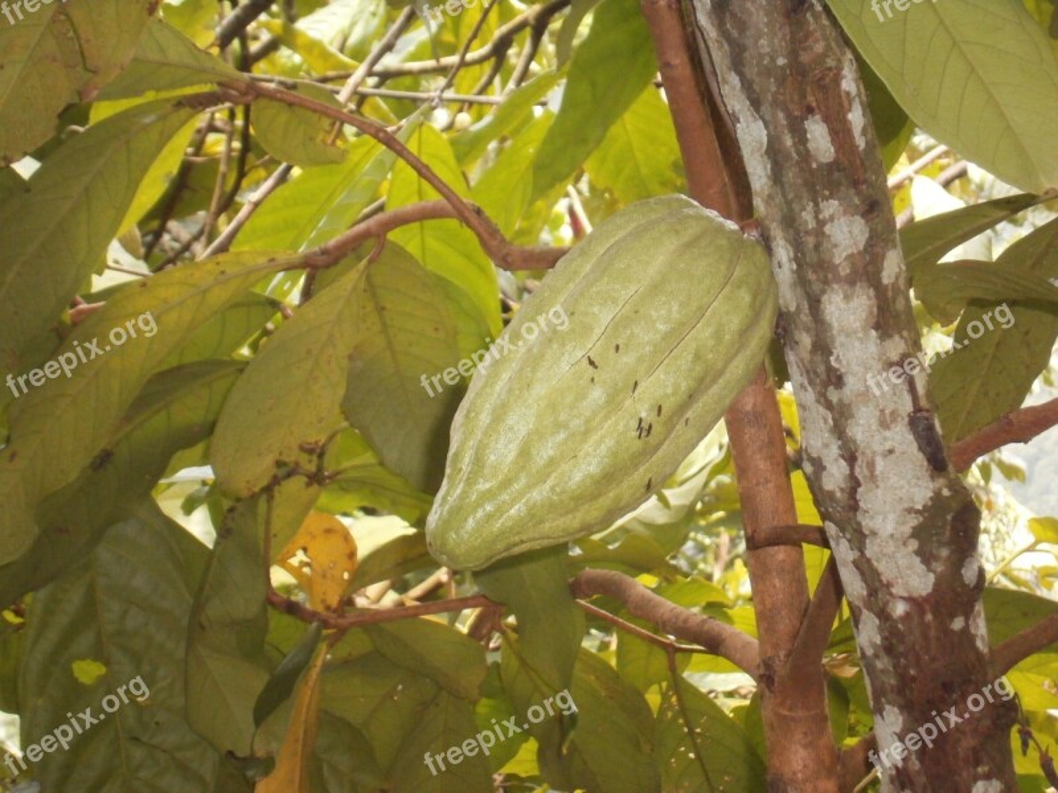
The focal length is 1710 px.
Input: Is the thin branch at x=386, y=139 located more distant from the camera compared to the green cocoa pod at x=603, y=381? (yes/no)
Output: yes
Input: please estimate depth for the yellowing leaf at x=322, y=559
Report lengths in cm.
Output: 93.5 centimetres
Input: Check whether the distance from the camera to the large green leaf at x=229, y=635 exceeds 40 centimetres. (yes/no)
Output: yes
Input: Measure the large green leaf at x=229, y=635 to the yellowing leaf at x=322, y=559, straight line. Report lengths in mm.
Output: 104 millimetres
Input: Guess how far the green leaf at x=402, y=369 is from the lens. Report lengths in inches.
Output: 33.4 inches
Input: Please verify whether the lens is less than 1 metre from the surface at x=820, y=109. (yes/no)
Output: yes
